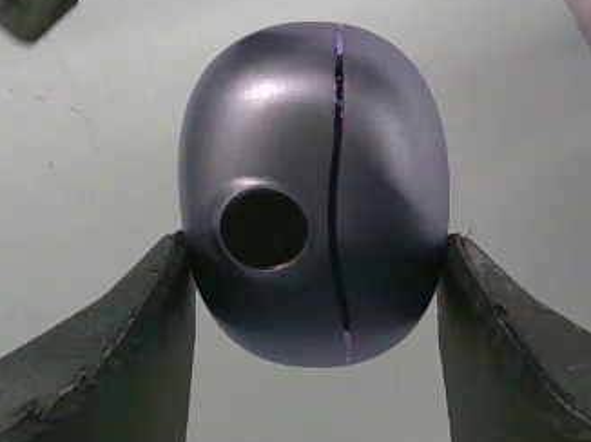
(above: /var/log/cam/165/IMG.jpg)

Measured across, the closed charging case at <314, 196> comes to 46 mm.
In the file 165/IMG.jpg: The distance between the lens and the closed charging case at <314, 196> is 127 mm.
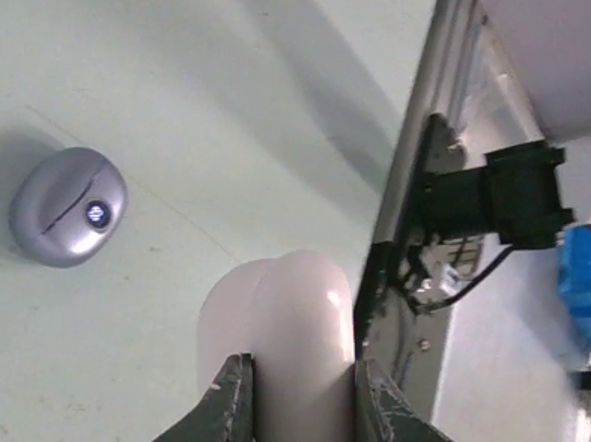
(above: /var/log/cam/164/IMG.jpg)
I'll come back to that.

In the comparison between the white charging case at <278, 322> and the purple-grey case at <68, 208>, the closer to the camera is the white charging case.
